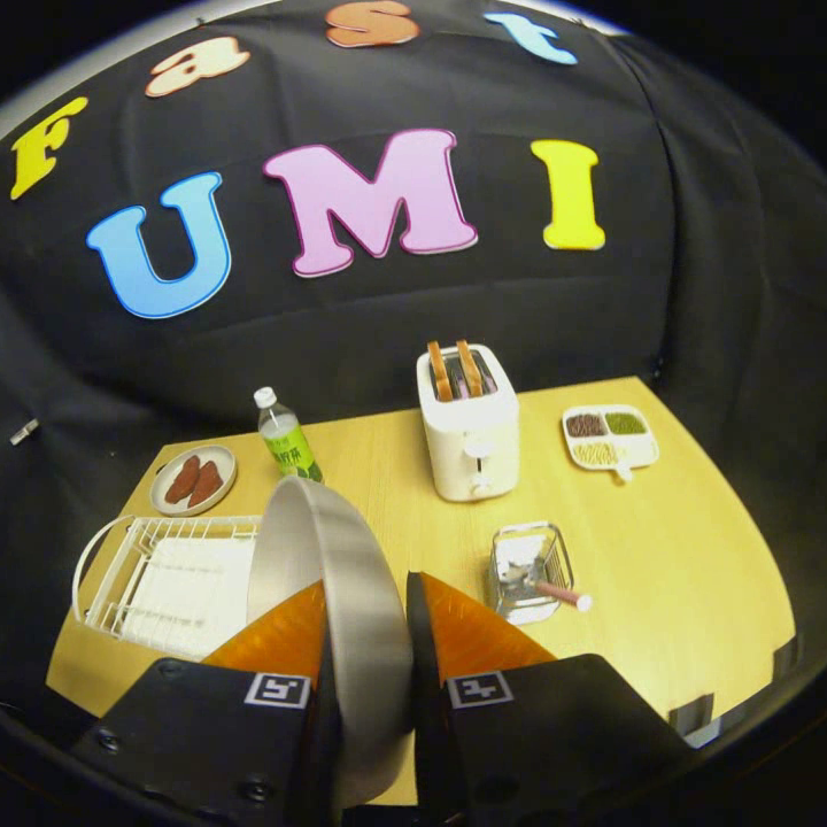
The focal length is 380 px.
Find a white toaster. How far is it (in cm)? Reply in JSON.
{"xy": [473, 420], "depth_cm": 43.5}
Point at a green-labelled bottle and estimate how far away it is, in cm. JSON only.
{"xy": [279, 429], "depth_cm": 51.6}
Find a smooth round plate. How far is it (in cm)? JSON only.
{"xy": [214, 451], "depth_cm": 72.1}
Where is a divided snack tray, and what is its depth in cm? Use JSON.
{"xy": [607, 429], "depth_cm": 55.1}
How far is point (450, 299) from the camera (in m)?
0.68
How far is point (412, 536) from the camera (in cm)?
48.7
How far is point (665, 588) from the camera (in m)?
0.31
